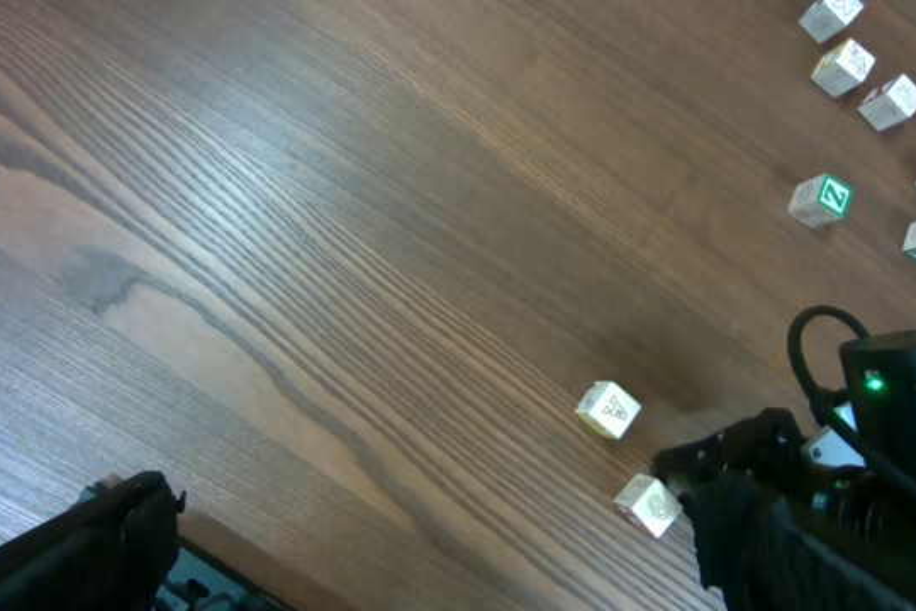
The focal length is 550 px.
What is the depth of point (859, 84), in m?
0.489
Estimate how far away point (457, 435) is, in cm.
40.1
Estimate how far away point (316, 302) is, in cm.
39.6
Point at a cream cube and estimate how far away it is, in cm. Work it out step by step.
Position in the image: (606, 409)
Edge pixels: (587, 392), (628, 425)
Size in the image = √((628 − 587)² + (425 − 392)²) = 53 px
Physical size ≈ 3.6 cm
Distance from the camera = focal length × physical size ÷ size in the image = 550 × 3.6 ÷ 53 = 37.4 cm
